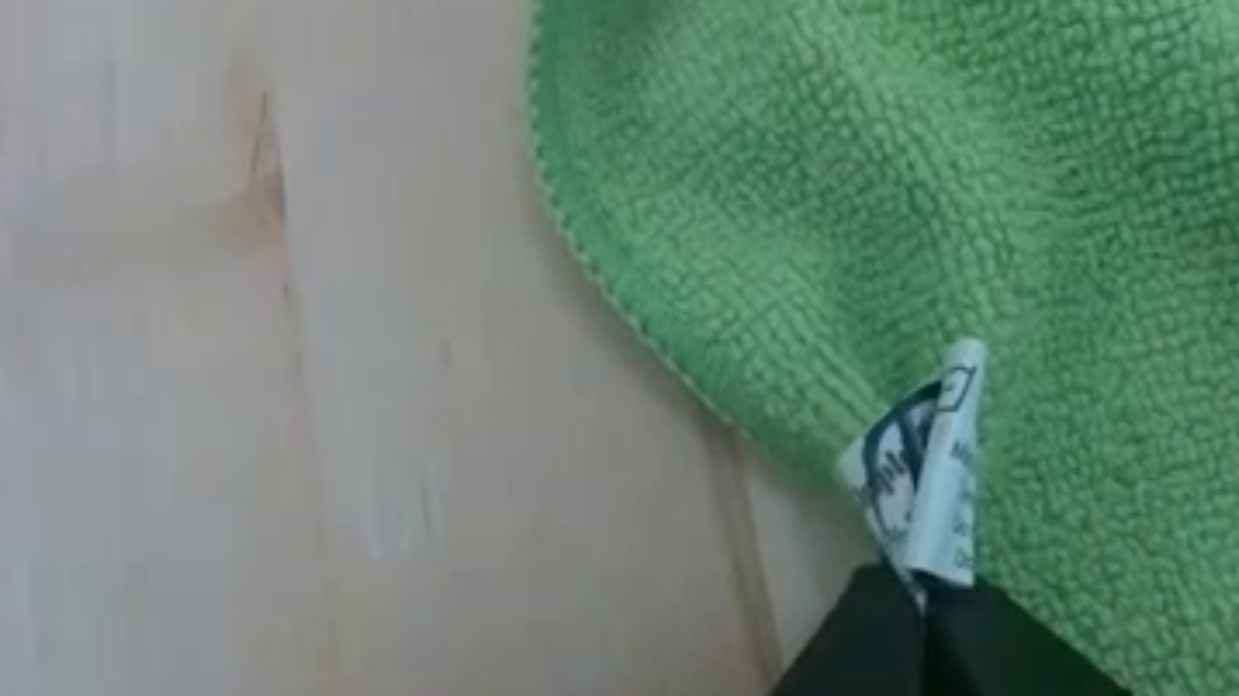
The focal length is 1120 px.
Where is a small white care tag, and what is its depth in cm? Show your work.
Position in the image: (908, 465)
Edge pixels: (839, 462), (977, 468)
Size in pixels = sqrt((977 - 839)**2 + (468 - 462)**2) = 138 px
True size ~ 1.4 cm
Depth = focal length * true size / size in pixels = 1120 * 1.4 / 138 = 11.4 cm
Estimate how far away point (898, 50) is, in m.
0.117
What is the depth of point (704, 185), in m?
0.119
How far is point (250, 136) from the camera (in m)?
0.125
